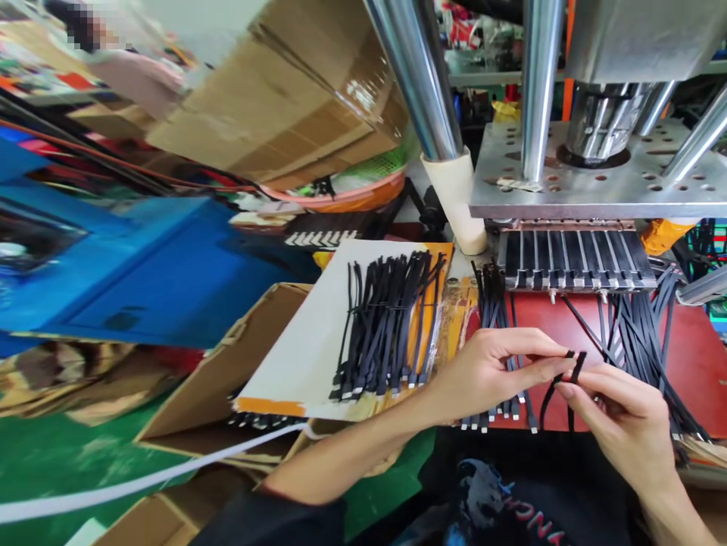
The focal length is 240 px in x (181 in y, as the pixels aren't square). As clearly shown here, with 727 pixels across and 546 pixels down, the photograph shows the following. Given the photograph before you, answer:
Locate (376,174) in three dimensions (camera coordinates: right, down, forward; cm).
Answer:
(2.7, -32.4, 66.5)

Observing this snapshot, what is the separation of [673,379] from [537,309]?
22.4 centimetres

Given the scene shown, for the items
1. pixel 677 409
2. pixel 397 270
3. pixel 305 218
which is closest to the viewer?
pixel 677 409

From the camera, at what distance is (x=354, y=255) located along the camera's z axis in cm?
57.4

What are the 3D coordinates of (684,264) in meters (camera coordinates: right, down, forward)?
(0.584, -0.023, 0.237)

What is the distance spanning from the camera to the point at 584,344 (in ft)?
0.821

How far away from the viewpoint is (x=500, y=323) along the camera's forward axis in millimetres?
340

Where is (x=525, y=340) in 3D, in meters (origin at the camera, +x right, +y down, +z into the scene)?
(0.113, 0.072, 0.156)

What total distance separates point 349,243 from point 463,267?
0.263 meters

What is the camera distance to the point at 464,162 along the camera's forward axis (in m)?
0.275

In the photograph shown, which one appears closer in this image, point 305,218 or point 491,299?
point 491,299

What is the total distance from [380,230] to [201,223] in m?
0.452

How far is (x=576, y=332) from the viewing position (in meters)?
0.266

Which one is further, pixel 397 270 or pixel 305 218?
pixel 305 218

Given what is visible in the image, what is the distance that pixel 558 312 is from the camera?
0.981 ft

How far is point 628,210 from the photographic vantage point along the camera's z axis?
140mm

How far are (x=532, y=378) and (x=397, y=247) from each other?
429 millimetres

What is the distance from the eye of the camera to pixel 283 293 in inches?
34.56

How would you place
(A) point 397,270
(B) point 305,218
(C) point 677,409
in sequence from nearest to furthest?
(C) point 677,409
(A) point 397,270
(B) point 305,218

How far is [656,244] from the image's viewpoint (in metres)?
0.230

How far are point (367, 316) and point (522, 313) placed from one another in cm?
25.2

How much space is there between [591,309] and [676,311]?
0.138 metres
